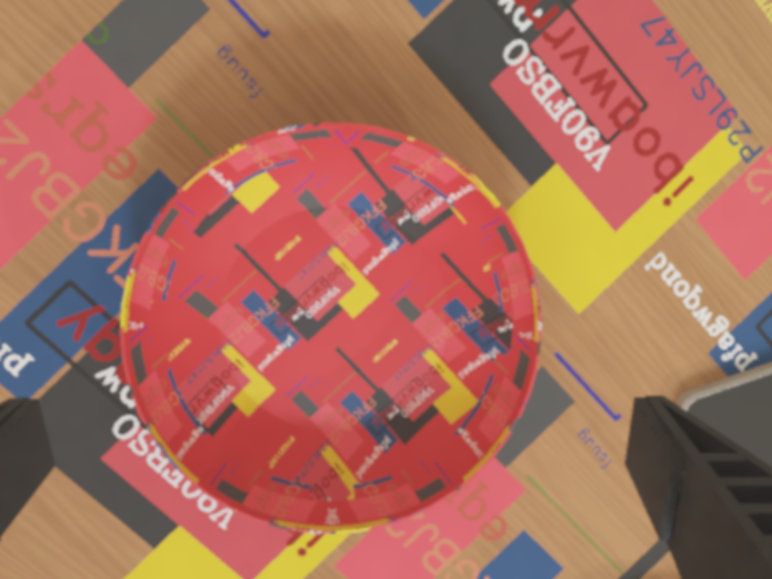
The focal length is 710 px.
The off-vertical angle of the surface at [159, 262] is 34 degrees.
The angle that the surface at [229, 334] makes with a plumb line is 89 degrees.
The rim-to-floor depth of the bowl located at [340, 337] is 3.3 centimeters.
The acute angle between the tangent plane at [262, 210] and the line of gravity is 53 degrees.
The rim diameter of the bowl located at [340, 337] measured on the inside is 14.2 centimeters.
